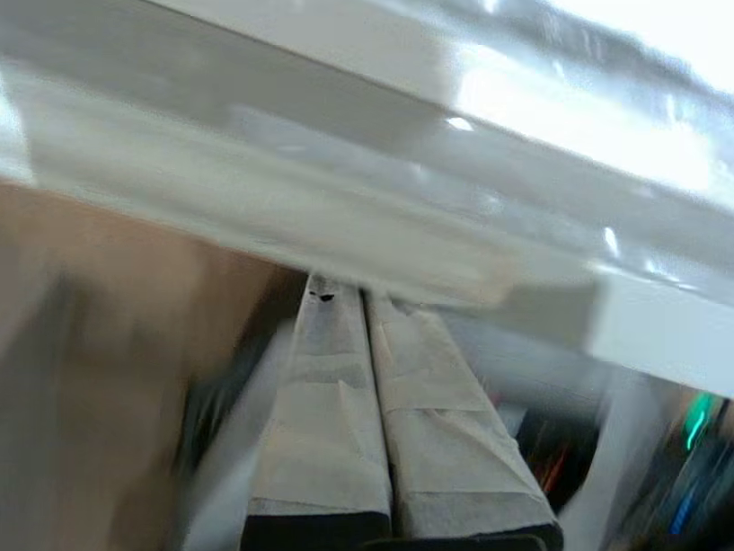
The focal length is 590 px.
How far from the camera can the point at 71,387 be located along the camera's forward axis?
2.868 ft

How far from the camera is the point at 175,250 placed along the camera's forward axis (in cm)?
78.4

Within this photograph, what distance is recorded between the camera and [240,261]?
31.17 inches

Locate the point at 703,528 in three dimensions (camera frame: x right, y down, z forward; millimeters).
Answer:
(569, 431, 1039)

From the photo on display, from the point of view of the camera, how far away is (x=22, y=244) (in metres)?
0.765

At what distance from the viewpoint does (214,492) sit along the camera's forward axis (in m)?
0.678

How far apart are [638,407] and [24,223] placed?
0.780 metres

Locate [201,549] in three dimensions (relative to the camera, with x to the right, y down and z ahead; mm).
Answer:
(-203, 339, 696)

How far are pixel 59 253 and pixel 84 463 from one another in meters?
0.337

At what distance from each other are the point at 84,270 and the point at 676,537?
1083 mm

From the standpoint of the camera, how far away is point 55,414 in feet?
2.843

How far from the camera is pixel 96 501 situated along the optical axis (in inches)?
34.17

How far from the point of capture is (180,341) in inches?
33.79

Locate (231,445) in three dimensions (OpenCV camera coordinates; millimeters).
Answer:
(-153, 192, 646)

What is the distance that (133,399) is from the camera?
89.2 centimetres
